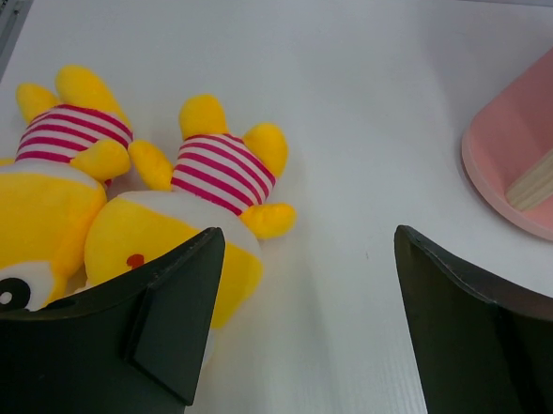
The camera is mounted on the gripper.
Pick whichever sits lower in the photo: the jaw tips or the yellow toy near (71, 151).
the jaw tips
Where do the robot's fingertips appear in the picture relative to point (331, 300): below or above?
above
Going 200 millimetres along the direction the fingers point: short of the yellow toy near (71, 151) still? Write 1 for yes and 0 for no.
0
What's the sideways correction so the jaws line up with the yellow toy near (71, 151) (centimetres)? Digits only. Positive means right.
-17.7
